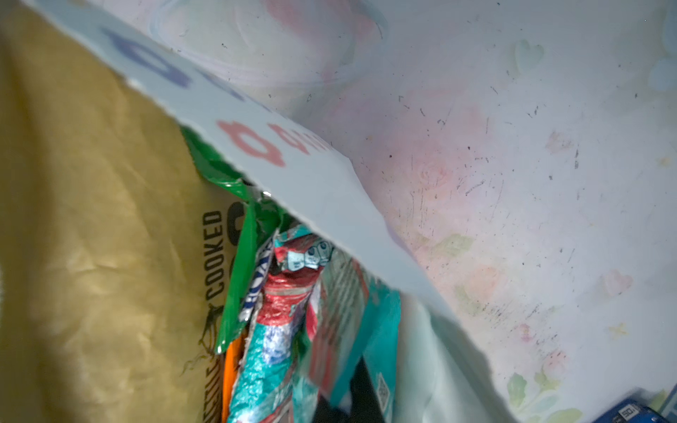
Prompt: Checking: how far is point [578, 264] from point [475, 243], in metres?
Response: Measured in 3D, the distance from point [578, 264] to point [475, 243] is 0.14 m.

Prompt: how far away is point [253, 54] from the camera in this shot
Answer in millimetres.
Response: The camera is separated from point [253, 54] by 280 mm.

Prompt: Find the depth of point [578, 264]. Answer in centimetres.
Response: The distance from the camera to point [578, 264] is 31 cm.

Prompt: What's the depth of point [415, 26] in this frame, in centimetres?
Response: The distance between the lens and point [415, 26] is 27 cm.

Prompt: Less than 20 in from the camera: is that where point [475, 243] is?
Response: Yes.

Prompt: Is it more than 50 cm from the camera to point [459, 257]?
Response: No.

